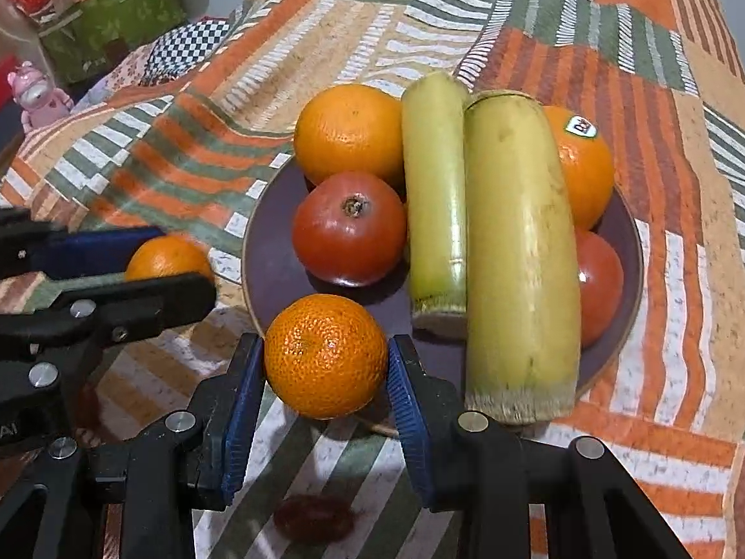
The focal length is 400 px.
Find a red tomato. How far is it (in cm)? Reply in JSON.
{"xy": [349, 226], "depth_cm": 15.3}
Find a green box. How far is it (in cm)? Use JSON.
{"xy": [138, 7], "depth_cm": 112.5}
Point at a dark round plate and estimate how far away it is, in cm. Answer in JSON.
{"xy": [274, 278], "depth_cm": 18.4}
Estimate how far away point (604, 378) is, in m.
0.125
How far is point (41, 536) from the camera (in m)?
0.040
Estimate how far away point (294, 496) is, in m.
0.121
